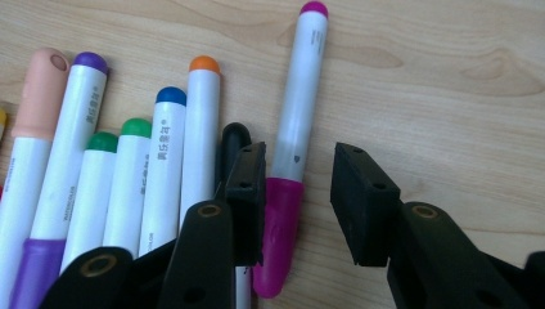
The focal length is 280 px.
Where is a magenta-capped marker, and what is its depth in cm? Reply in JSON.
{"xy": [302, 83], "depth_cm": 12.5}
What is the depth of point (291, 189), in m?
0.114
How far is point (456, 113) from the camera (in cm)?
13.3
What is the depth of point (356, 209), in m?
0.079
